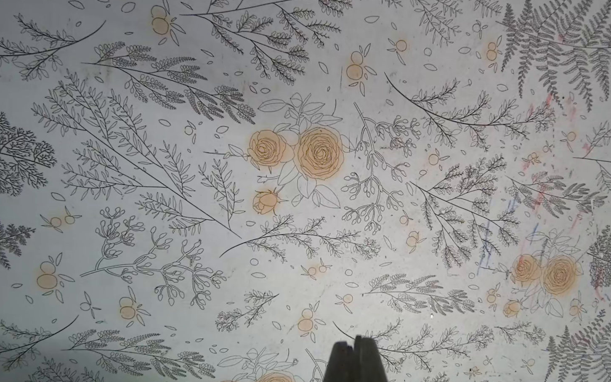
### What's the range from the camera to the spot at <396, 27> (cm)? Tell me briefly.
The z-distance from the camera to the spot at <396, 27> is 21.2 centimeters.

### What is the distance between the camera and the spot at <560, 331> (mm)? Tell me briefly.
The camera is separated from the spot at <560, 331> by 256 millimeters.

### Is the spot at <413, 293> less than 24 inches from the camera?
Yep.

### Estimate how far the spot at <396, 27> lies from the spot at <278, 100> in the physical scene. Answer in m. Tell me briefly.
The real-world distance between the spot at <278, 100> and the spot at <396, 27> is approximately 0.106 meters.

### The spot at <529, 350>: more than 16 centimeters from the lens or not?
Yep.

